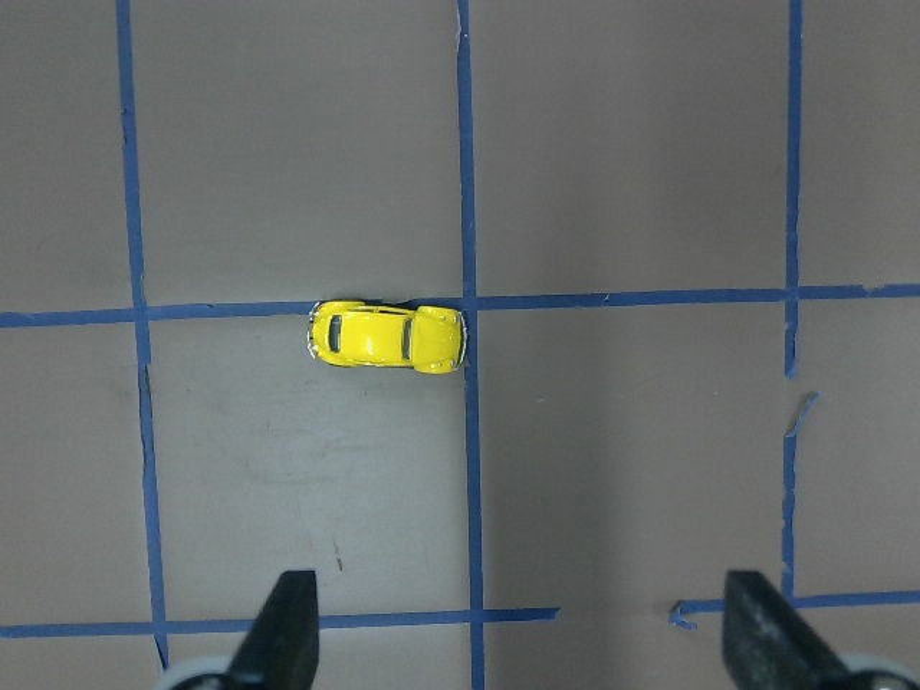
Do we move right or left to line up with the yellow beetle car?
left

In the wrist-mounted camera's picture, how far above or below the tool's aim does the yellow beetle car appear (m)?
up by 0.033

